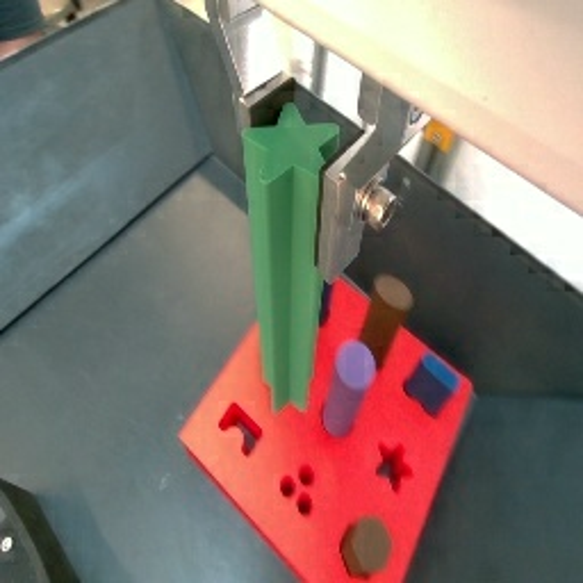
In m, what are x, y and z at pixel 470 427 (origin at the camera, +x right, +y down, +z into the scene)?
(0.219, 0.121, 0.417)

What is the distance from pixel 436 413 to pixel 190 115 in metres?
0.498

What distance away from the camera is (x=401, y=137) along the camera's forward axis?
9.6 centimetres

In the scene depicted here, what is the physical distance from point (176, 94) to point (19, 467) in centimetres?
44.6

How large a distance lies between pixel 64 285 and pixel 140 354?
14.4 cm

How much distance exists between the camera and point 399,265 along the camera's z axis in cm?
45.3

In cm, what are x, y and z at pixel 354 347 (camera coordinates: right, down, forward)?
(5.8, 3.5, 29.8)

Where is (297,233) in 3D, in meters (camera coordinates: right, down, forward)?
(0.005, -0.017, 0.137)

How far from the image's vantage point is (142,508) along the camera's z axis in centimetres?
37.7

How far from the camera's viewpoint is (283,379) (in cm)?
20.9

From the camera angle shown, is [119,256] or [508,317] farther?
[119,256]

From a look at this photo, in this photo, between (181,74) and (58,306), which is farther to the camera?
(181,74)

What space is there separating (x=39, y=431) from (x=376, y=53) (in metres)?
0.479

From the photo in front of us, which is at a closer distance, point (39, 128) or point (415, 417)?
point (415, 417)

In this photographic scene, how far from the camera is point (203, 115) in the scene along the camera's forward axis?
1.947 feet

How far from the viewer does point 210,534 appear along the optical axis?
0.369 meters

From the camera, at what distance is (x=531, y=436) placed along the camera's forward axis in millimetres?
365

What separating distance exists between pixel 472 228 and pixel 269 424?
0.858ft

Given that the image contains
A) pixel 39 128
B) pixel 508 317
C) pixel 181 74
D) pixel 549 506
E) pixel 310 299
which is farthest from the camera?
pixel 181 74

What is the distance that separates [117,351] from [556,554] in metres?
0.477

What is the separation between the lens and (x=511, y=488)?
0.343 m

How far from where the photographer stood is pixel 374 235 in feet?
1.520

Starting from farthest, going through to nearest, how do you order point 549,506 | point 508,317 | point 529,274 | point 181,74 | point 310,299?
1. point 181,74
2. point 508,317
3. point 529,274
4. point 549,506
5. point 310,299
